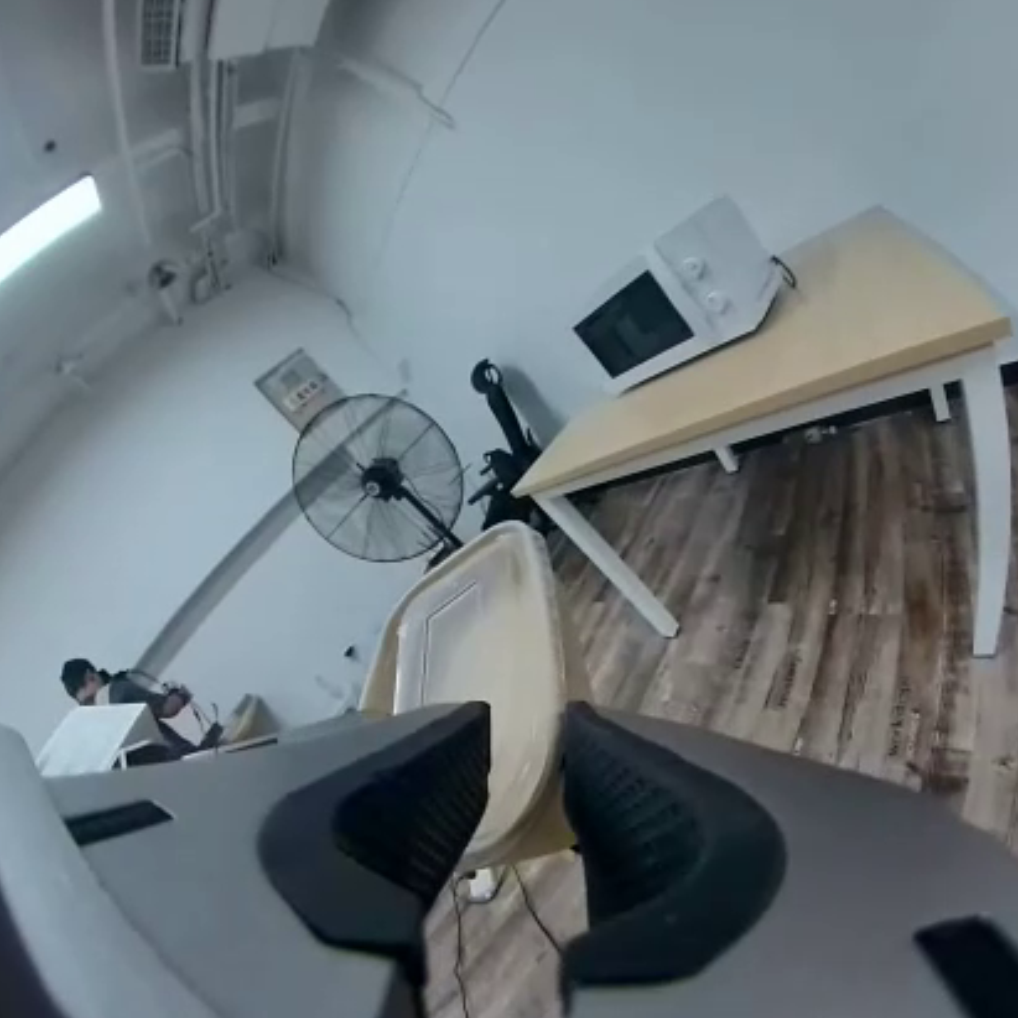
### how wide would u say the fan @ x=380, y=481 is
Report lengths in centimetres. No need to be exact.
81 centimetres

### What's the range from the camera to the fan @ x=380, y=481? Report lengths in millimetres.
1754 millimetres

